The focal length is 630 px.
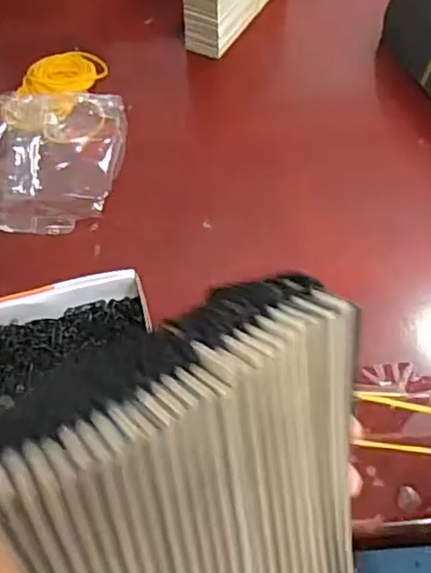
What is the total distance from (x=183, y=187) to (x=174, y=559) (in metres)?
0.293

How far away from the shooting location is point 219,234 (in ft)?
1.368

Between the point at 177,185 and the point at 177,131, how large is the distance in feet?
0.233

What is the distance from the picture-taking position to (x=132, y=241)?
412mm

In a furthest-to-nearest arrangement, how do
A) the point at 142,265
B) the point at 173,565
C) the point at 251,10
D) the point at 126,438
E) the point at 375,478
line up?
the point at 251,10, the point at 142,265, the point at 375,478, the point at 173,565, the point at 126,438

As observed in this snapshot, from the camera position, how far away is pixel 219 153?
0.460m

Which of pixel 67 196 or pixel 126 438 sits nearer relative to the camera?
pixel 126 438

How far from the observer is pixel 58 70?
489 mm

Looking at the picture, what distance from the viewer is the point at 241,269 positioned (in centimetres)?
40.1

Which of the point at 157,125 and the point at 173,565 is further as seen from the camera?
the point at 157,125

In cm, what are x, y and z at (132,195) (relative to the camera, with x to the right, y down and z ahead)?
(-5.8, -6.3, 43.1)

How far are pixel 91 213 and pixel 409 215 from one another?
0.211 metres

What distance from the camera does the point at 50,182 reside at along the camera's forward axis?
0.409m

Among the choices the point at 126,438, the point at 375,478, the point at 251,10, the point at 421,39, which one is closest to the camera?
the point at 126,438

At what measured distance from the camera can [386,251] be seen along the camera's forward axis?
0.412 metres

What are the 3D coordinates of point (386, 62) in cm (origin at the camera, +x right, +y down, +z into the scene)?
(13.6, -17.9, 50.8)

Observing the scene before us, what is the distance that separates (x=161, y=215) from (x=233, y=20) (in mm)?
186

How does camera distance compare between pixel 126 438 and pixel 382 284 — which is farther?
pixel 382 284

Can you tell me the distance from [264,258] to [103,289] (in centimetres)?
10.7

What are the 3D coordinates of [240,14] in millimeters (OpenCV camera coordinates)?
(20, -220, 503)

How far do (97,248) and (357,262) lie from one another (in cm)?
16.6

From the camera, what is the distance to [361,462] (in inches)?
13.27

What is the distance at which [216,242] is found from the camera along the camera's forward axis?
1.357ft
